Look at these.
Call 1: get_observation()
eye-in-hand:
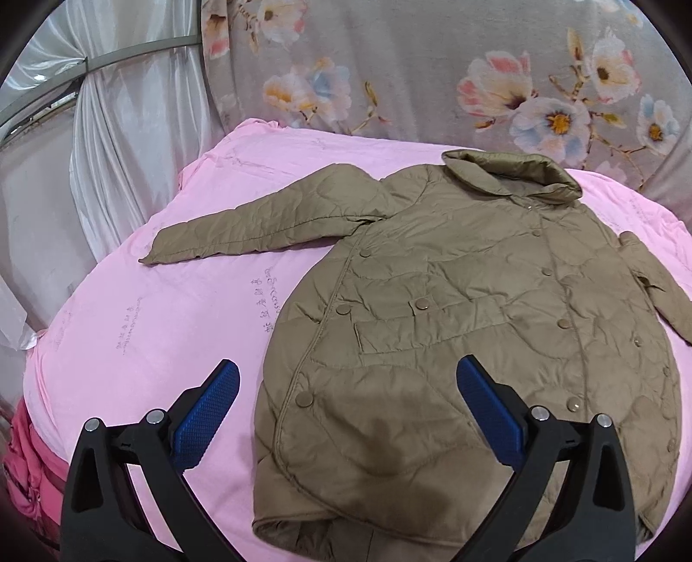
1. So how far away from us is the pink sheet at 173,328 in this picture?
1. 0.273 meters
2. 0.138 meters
1
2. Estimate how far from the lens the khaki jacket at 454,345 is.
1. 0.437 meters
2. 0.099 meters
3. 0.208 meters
3
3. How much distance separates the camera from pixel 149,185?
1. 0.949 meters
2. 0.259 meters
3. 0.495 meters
3
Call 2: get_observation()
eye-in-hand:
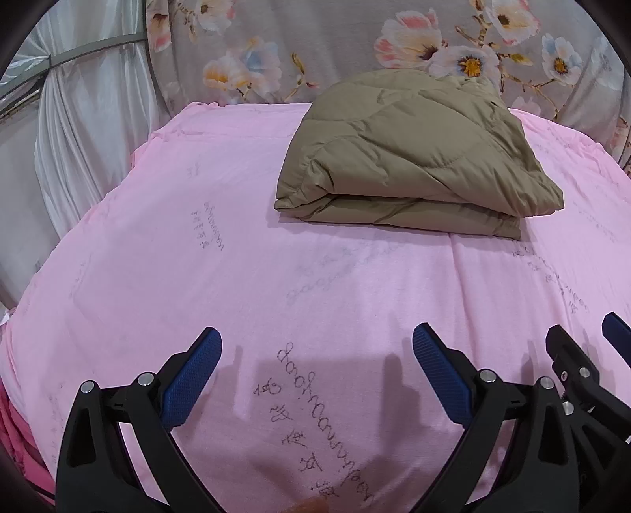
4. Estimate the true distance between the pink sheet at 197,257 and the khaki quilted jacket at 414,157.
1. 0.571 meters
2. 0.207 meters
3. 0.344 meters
2
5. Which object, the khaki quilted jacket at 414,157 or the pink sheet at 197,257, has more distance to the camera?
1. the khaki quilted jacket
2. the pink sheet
2
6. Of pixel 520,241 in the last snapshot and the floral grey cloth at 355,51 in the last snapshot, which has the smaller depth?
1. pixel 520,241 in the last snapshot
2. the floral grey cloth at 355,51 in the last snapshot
1
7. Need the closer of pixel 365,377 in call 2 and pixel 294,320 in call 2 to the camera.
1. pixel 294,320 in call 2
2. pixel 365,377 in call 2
2
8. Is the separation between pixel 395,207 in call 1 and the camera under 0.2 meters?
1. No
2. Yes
1
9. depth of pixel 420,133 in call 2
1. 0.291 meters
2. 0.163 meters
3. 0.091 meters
2
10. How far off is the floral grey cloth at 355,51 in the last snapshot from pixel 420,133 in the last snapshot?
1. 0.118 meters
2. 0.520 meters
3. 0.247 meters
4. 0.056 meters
2
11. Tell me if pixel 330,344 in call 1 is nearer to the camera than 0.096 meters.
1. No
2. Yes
1
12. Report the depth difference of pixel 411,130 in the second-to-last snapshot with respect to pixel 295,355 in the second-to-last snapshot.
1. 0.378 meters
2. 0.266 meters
1
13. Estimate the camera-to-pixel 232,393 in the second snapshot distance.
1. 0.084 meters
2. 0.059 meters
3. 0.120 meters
3
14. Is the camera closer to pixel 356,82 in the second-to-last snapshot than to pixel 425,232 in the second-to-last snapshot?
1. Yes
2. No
2
